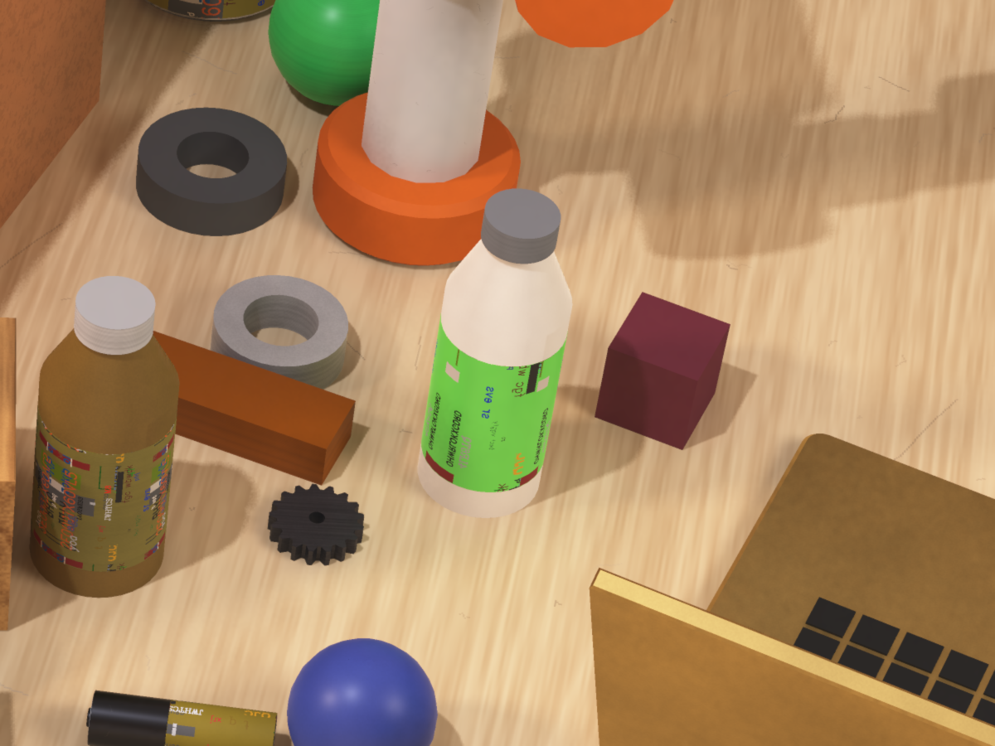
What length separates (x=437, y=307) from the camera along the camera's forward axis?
1.652m

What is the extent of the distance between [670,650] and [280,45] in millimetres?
519

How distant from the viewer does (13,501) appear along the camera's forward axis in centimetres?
143.3

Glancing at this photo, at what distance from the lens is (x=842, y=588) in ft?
5.050

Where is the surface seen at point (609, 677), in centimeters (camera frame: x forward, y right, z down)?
(132.9, 3.9, 10.7)

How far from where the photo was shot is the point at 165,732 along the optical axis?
143.2cm

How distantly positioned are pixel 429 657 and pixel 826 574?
0.169 m

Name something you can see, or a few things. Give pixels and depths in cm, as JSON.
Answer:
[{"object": "bottle", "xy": [497, 362], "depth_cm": 150.1}]

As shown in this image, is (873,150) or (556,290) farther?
(873,150)

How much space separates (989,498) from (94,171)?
42.2cm

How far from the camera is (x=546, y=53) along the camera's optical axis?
1.792 m

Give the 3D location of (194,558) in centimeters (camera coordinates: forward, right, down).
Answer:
(152.3, -12.1, 7.4)

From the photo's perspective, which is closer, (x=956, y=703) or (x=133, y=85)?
(x=956, y=703)

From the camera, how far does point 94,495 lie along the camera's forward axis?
146.2cm

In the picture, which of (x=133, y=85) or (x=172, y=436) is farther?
(x=133, y=85)

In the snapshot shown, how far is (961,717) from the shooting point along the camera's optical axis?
123.4 centimetres

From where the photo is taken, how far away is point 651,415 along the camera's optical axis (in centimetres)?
159.9

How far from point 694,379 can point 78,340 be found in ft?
0.917
